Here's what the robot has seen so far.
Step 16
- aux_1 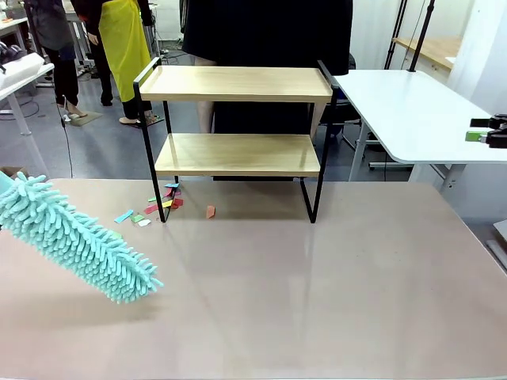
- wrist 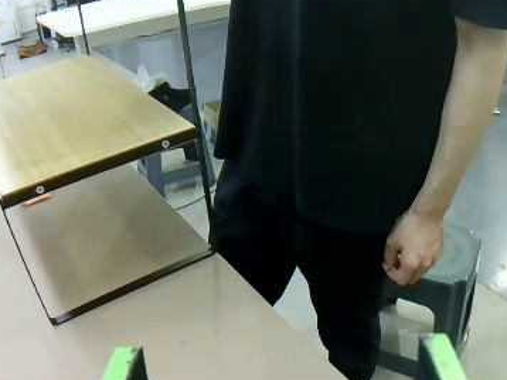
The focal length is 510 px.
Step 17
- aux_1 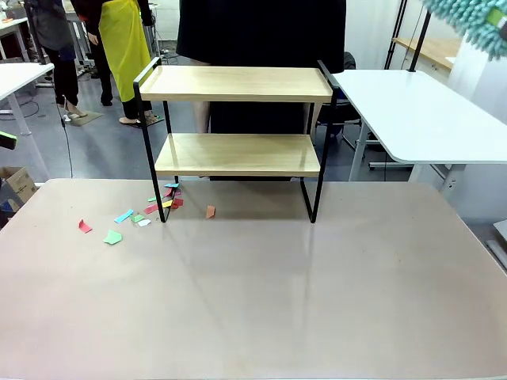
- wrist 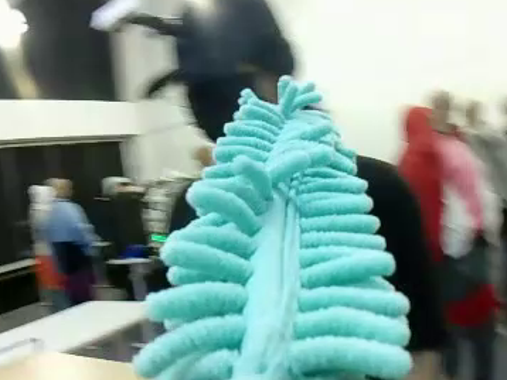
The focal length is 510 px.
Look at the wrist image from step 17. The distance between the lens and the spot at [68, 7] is 691 centimetres.
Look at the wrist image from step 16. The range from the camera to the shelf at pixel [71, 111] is 58 centimetres.
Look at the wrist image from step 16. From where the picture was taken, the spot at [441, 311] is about 119 centimetres away.
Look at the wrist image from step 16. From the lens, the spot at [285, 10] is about 61 centimetres away.
